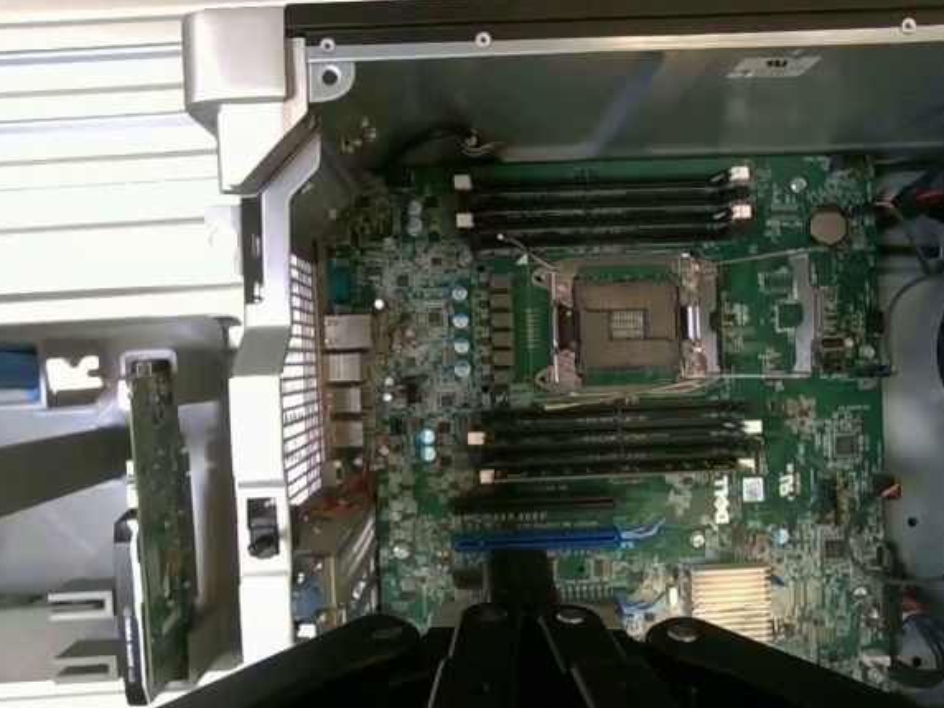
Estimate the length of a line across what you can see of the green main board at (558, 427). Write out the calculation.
True span ≈ 28.5 cm
Endpoints: (366, 432), (881, 419)
Apparent span = √((881 − 366)² + (432 − 419)²) = 515 px
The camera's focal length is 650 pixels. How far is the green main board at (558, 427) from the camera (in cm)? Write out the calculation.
Depth = focal length × true span / apparent span = 650 × 28.5 / 515 = 36.0 cm
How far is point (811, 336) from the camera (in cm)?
35.5
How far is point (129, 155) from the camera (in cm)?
37.9
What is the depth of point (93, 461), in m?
0.349
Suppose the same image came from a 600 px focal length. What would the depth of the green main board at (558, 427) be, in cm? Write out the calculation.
Depth = focal length × true span / apparent span = 600 × 28.5 / 515 = 33.2 cm
